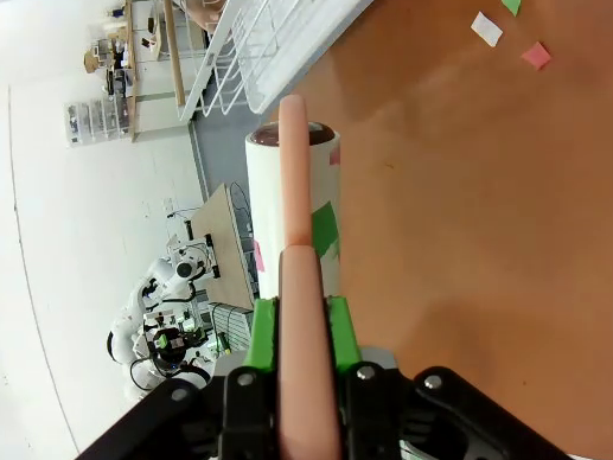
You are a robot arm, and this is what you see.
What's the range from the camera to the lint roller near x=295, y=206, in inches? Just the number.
6.9
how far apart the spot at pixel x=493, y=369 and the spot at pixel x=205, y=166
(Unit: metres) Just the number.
5.650
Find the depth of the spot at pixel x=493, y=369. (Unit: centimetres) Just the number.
46.9
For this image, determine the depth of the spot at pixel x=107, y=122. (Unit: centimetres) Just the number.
534.3
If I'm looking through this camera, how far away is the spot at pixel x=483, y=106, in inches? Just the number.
16.4
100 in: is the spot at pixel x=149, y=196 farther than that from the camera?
Yes.
